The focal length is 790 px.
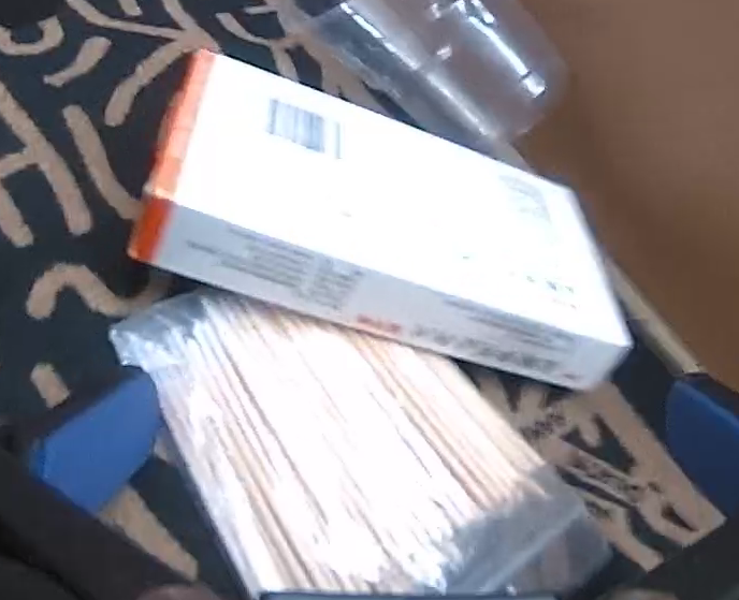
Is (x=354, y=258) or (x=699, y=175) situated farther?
(x=699, y=175)

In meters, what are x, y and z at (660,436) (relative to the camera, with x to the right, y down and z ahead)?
(0.075, 0.038, 0.198)

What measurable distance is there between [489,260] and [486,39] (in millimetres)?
74

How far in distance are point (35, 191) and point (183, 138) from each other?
0.144 ft

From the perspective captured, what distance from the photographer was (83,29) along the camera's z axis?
0.221 m

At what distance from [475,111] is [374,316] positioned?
8.4cm

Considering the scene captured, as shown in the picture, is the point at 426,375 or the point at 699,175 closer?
the point at 426,375

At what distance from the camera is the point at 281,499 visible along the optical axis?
5.90 inches

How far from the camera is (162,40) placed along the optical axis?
0.229 m

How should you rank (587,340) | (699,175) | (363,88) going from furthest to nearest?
(363,88) > (699,175) > (587,340)

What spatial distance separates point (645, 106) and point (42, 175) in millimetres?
165

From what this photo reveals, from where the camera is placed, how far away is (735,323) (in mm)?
209

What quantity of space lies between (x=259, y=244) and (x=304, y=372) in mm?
29

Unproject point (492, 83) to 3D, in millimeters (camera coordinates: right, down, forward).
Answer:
(35, -62, 220)

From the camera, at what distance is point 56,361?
15.6 cm

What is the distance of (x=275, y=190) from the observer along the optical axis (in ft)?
0.550

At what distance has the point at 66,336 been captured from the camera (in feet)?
0.525

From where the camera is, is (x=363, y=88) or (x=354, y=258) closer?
(x=354, y=258)

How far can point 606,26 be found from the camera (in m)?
0.217

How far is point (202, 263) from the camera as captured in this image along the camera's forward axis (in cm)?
16.0

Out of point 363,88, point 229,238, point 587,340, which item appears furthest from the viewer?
point 363,88

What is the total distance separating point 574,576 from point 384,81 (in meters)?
0.151

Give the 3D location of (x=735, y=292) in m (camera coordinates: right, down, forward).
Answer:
(0.102, 0.000, 0.206)
